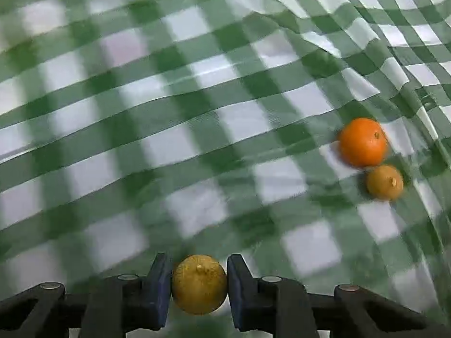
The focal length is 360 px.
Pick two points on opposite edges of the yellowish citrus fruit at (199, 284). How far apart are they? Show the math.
Actual size ≈ 2.3 cm
Endpoints: (199, 254), (199, 315)
Size in pixels = 315 - 254 = 61 px
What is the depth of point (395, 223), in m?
0.232
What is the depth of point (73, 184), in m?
0.249
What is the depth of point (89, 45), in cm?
30.1
